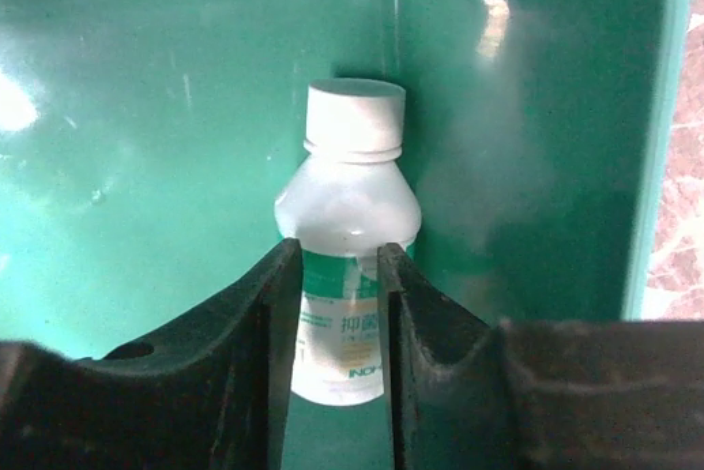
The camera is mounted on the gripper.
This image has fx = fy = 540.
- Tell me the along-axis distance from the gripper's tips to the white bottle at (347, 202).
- About 0.4 in.
